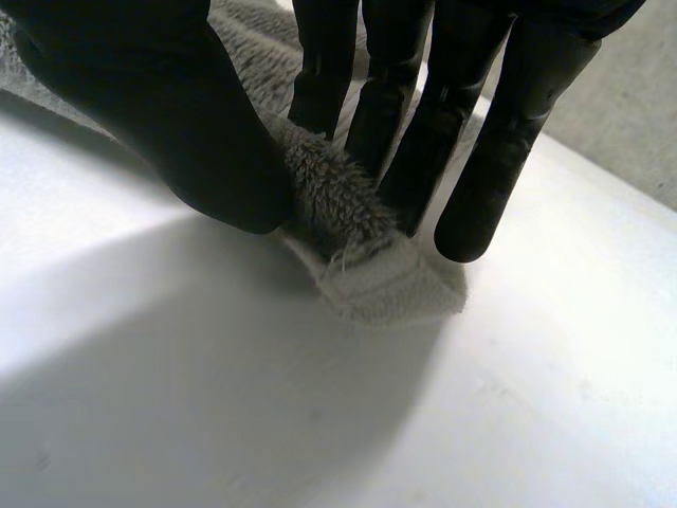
Prompt: Camera-to-point (643, 60) range, in millimetres? No need to be exact. Just the number.
Response: 501

Prompt: Has point (598, 166) got more than 900 mm of space between it and the camera? (Y/N)
Response: N

Prompt: What's the spatial distance between point (636, 132) and point (623, 150), in millimetres? No need to be exact. Just the number.
Response: 25

Prompt: Give me the depth of point (615, 196). Use millimetres. No need to be exact. Just the number.
Response: 481

Prompt: Can you tell how far point (623, 150) is from the camera, in millimetres? No need to be exact. Just the number.
Response: 539

Prompt: Camera distance of point (662, 141), in millimetres? No need to be exact. Just the number.
Response: 515

